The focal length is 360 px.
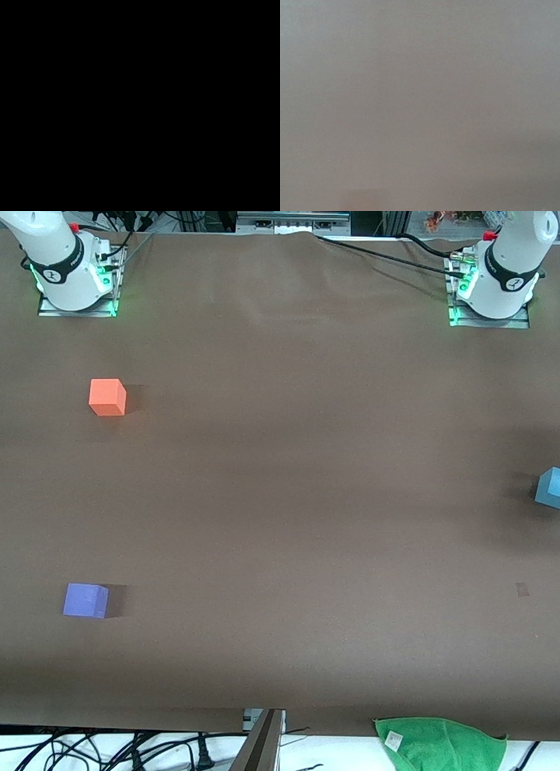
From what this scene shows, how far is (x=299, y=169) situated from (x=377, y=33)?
25.3 cm

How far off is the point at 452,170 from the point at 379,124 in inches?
5.54

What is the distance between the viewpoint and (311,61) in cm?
55.8

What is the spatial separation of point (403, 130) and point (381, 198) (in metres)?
0.122

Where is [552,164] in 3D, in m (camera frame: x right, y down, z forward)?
(0.219, 0.098, 0.596)

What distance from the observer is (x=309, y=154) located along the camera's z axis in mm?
577

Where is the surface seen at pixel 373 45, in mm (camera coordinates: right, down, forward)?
(-72, -92, 558)

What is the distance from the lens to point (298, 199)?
58.7 centimetres

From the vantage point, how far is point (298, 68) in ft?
1.832

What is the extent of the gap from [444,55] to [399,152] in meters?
0.169

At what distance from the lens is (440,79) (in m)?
0.570

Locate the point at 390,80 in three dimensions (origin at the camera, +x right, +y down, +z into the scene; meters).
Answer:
(-0.047, -0.038, 0.567)

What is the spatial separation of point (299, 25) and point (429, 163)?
0.297 m

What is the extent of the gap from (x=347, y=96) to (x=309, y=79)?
6.5cm

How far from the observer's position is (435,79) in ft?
1.867

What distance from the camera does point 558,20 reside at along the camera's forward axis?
1.852 feet

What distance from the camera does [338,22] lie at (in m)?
0.551

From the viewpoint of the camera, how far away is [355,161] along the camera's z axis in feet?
1.910
